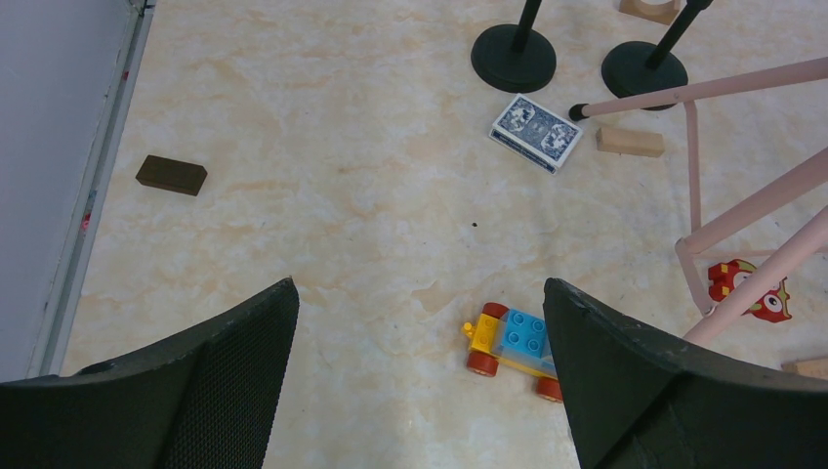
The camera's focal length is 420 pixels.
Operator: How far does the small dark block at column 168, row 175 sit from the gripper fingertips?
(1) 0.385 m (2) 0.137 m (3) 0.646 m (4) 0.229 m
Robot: 1
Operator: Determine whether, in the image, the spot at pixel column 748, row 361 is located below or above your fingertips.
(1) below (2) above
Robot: 1
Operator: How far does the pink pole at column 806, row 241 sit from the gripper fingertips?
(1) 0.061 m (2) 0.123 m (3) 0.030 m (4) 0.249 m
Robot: 4
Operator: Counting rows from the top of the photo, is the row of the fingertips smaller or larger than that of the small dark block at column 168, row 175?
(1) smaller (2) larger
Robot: 2
